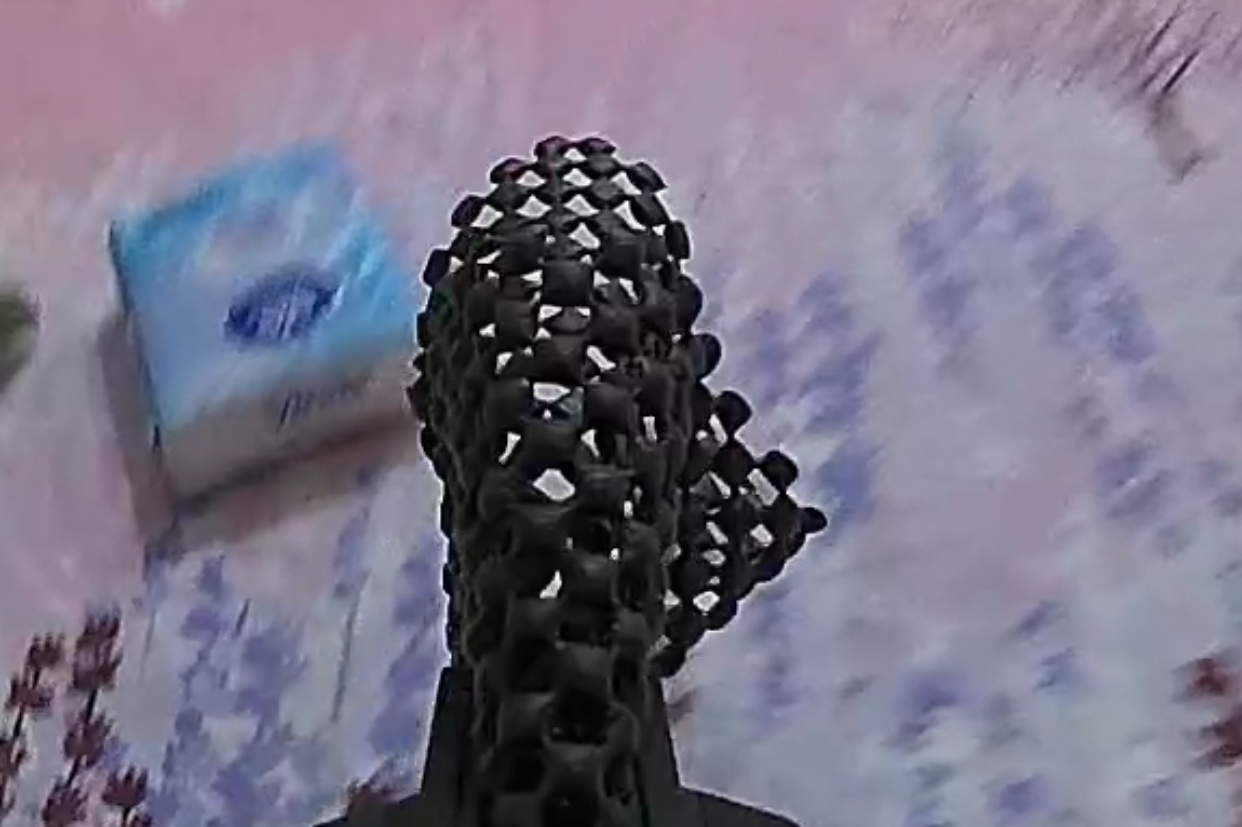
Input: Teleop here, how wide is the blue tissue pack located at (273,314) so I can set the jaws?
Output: 50 millimetres
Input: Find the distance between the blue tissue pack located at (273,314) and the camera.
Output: 236 millimetres
